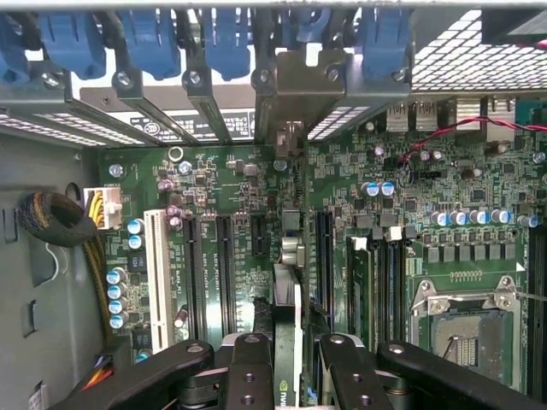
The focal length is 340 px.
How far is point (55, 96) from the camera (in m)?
0.096
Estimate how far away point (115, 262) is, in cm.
20.7
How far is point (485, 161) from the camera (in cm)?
21.7
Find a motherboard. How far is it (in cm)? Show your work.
Position in the image: (413, 254)
Edge pixels: (114, 277), (530, 253)
Apparent size = √((530 - 114)² + (277 - 253)²) = 417 px
True size ≈ 27.0 cm
Depth = focal length × true size / apparent size = 340 × 27.0 / 417 = 22.0 cm
